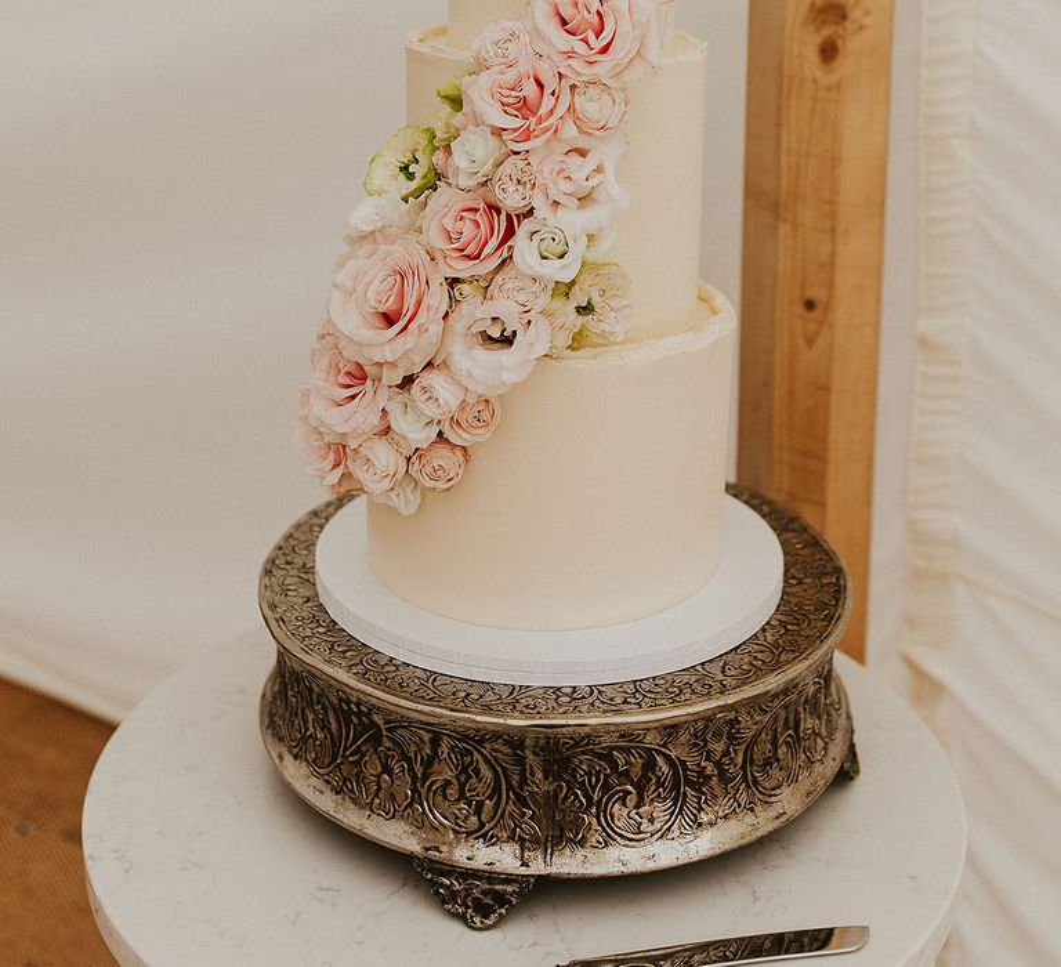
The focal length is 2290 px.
| the ornate embossed cake stand @ (558,741) width, estimated (centimetres) | 39 |
| distance from the marble table top @ (368,901) to the white cake board @ (557,649) (centimetres) | 21 |
| larger of pair the white cake board @ (557,649) and the marble table top @ (368,901) | marble table top |
| the ornate embossed cake stand @ (558,741) camera depth (centimetres) | 149 |
| length estimate for the cake stand pedestal foot @ (474,893) (centimetres) | 7 |
